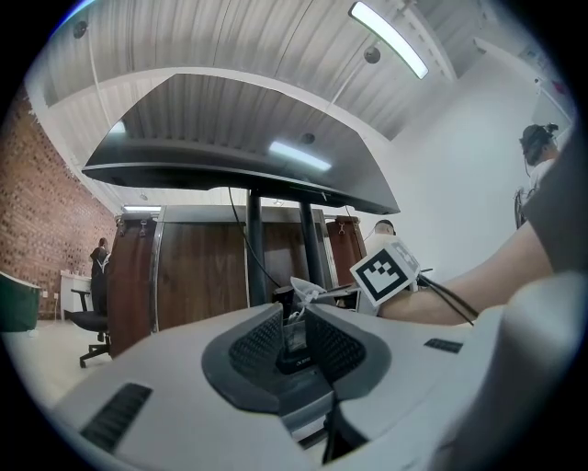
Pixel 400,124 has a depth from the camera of 196.7 cm.
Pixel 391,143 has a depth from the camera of 224.4 cm.
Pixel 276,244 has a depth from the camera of 60.2 cm.
